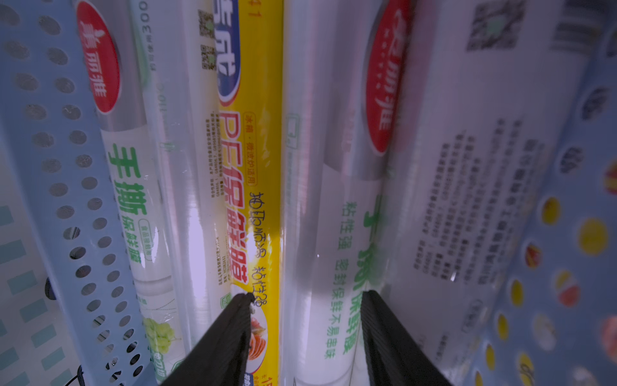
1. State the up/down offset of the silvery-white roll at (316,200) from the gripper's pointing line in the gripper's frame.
4.5 cm up.
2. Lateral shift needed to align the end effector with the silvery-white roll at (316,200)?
0.5 cm to the right.
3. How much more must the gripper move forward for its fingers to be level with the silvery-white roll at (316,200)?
1.2 cm.
